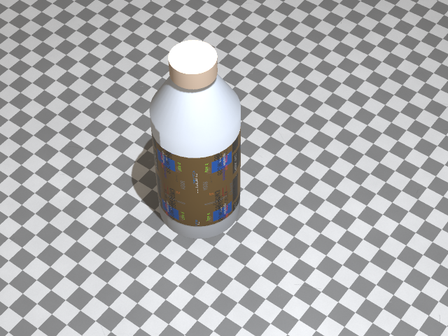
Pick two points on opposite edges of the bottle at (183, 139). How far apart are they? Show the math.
Actual size ≈ 5.8 cm
Opposite edges: (152, 139), (240, 139)
Size in the image = 240 - 152 = 88 px
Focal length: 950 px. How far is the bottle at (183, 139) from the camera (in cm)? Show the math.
Depth = focal length * actual size / size in the image = 950 * 5.8 / 88 = 62.6 cm
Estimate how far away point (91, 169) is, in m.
0.720
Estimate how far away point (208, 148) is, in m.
0.604
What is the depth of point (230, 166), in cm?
63.2
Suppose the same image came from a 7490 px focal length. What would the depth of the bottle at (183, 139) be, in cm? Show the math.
Depth = focal length * actual size / size in the image = 7490 * 5.8 / 88 = 493.7 cm
